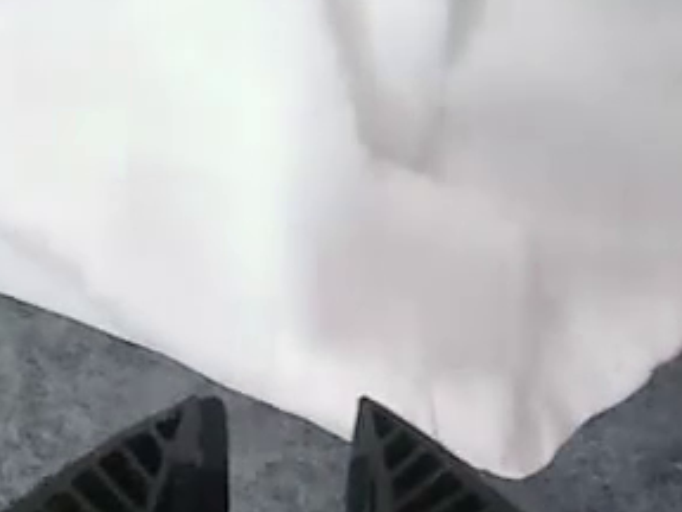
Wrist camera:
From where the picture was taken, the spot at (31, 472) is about 191mm away.
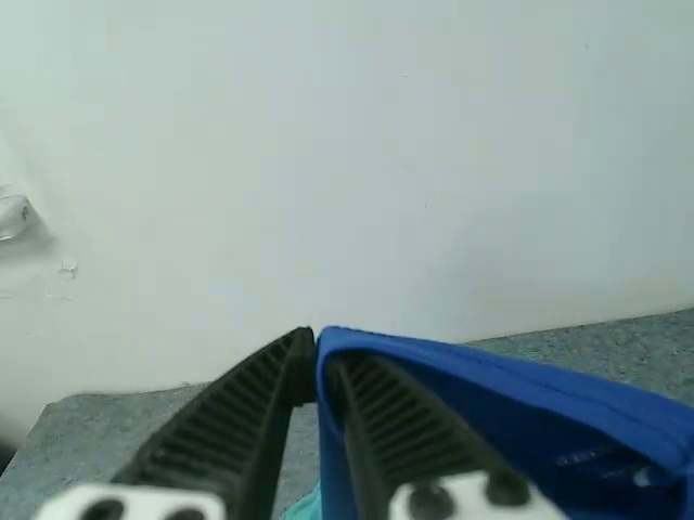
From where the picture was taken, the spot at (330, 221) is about 480mm away.
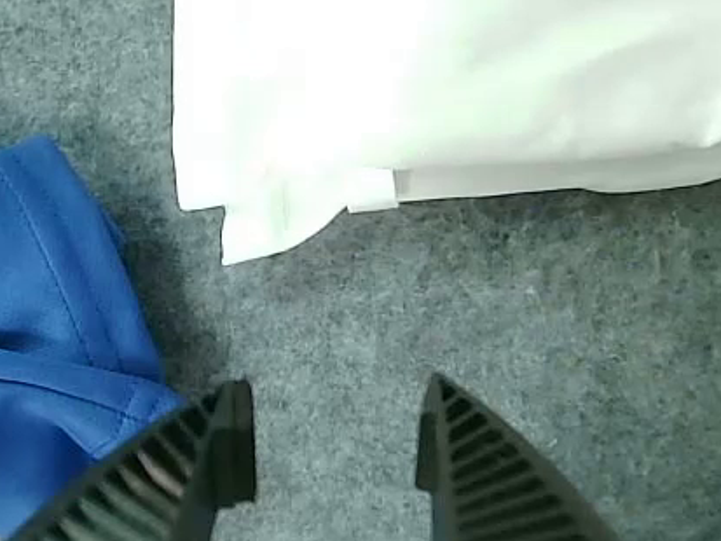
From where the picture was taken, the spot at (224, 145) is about 211mm away.
